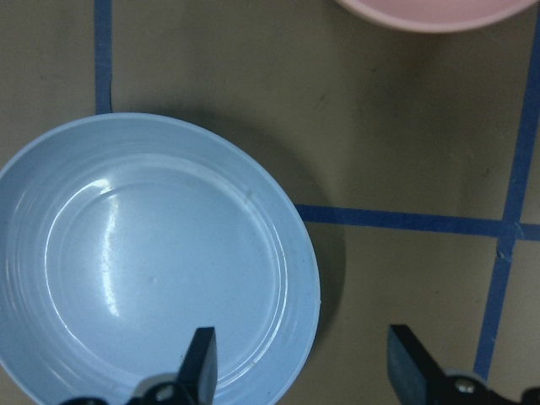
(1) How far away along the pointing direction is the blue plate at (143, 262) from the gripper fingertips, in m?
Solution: 0.079
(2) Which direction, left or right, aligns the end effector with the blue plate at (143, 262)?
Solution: left
